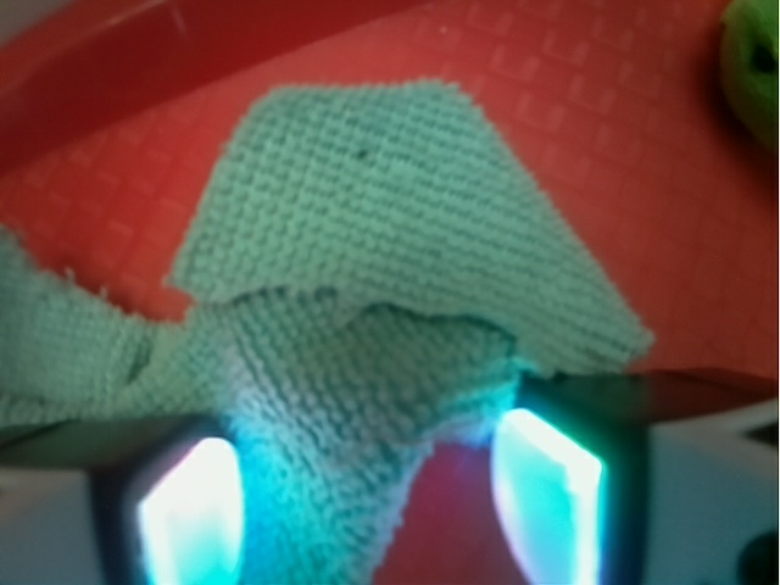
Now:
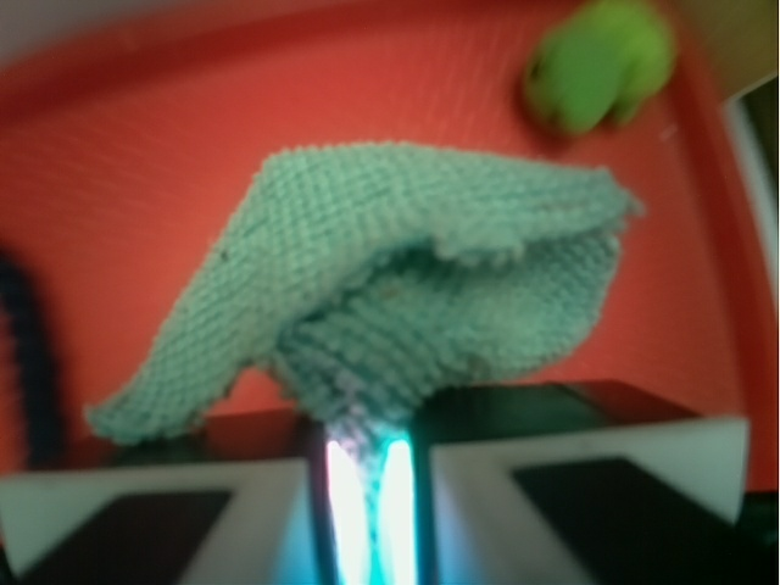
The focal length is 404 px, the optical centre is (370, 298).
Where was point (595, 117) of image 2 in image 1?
out of view
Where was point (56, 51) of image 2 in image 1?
out of view
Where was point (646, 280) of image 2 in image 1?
out of view
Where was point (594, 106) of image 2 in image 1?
out of view
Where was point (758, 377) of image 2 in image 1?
out of view
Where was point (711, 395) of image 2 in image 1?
out of view
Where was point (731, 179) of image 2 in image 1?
out of view
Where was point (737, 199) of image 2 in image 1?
out of view
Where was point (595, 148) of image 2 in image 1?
out of view
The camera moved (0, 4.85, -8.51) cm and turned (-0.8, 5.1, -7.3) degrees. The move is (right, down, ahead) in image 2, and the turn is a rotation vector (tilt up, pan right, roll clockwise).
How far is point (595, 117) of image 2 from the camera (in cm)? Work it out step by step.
Same point in image 1: out of view, so can't triangulate
Depth ≈ 14.1 cm
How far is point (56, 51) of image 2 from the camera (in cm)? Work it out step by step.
Same point in image 1: out of view, so can't triangulate
Depth ≈ 13.4 cm
